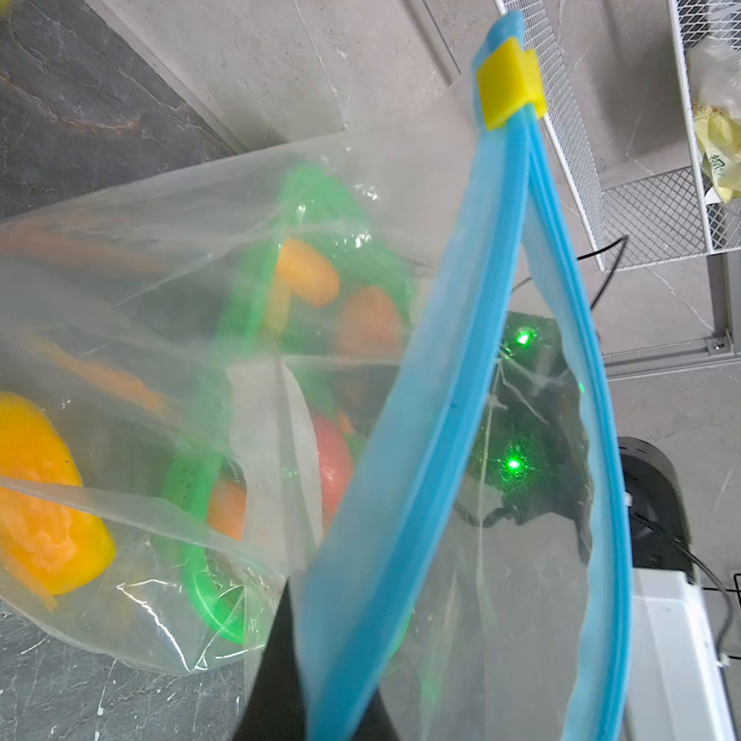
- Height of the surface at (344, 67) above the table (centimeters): 13
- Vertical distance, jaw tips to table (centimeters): 26
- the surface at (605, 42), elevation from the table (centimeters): 33
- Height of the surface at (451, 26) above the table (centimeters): 23
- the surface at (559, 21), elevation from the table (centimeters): 30
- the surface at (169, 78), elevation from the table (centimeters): 0
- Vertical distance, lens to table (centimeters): 33
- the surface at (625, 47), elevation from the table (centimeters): 34
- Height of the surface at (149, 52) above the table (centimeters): 0
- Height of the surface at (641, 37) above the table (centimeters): 35
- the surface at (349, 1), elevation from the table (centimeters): 17
